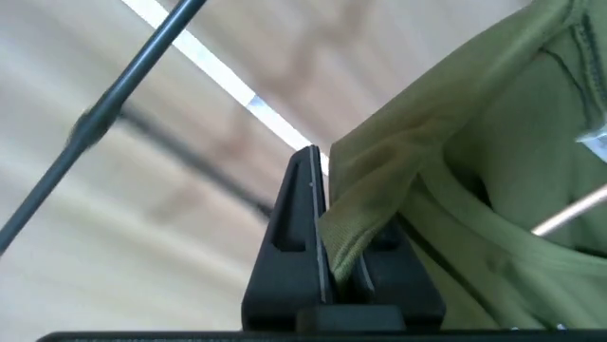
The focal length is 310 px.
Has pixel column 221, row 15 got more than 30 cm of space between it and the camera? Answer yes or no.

Yes.

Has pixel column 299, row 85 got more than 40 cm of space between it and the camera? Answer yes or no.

Yes.

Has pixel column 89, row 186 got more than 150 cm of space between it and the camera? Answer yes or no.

No.

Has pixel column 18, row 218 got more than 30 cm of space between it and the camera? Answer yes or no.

Yes.

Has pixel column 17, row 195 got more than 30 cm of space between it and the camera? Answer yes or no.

Yes.

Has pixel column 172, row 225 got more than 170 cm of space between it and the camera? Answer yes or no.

No.

